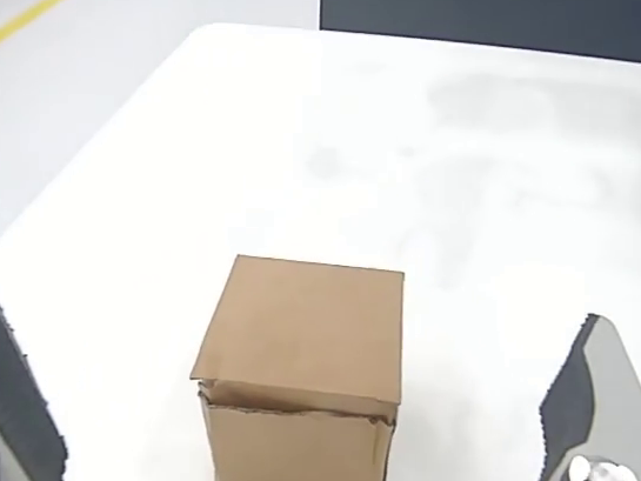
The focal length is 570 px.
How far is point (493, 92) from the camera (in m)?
0.544
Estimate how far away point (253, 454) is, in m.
0.249
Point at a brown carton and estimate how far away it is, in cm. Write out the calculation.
Position in the image: (299, 359)
Opposite edges: (193, 371), (400, 393)
Apparent size = √((400 - 193)² + (393 - 371)²) = 208 px
True size ≈ 8.1 cm
Depth = focal length × true size / apparent size = 570 × 8.1 / 208 = 22.2 cm
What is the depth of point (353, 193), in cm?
44.0
